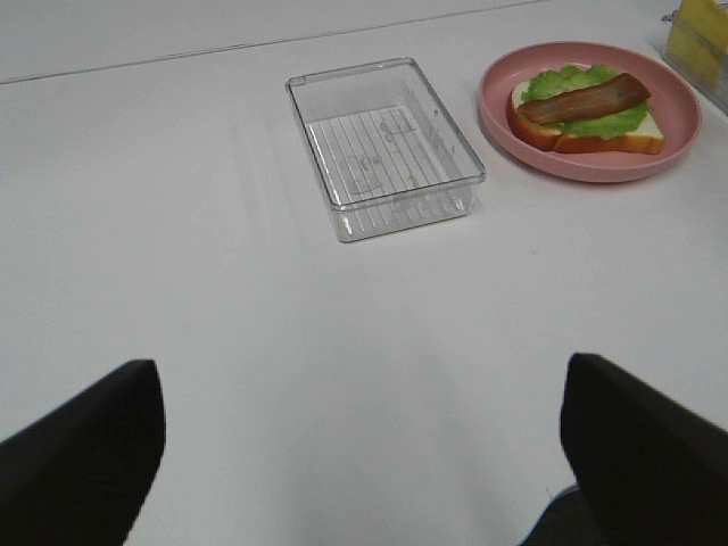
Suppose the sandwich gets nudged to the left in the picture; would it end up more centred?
yes
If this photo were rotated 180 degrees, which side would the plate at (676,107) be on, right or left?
left
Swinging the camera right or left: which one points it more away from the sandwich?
left
